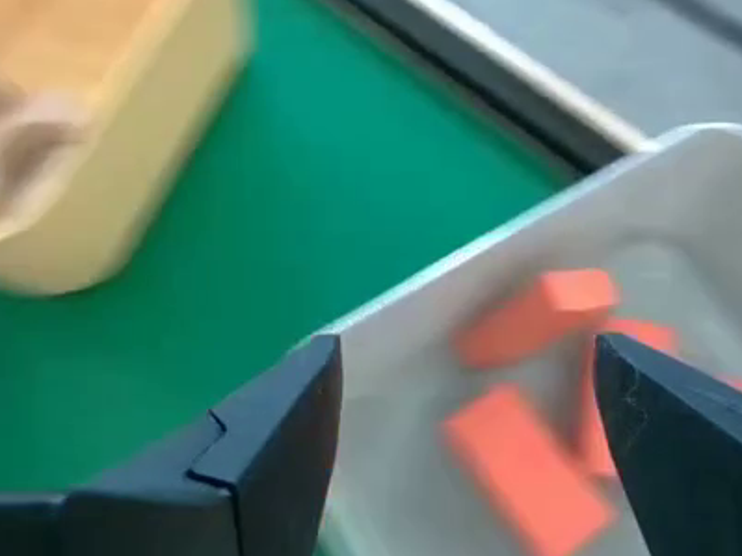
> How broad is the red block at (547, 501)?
~3.2 centimeters
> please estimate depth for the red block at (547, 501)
~21.3 centimeters
